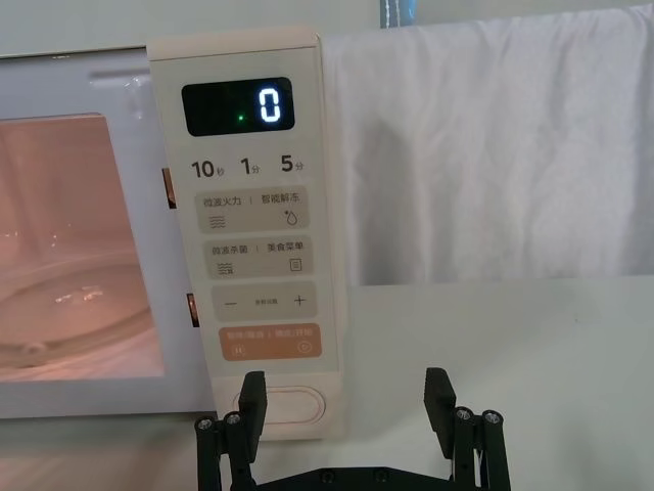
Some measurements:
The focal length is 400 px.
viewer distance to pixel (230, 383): 24.7cm
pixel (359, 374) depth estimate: 34.0cm
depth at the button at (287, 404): 25.2cm
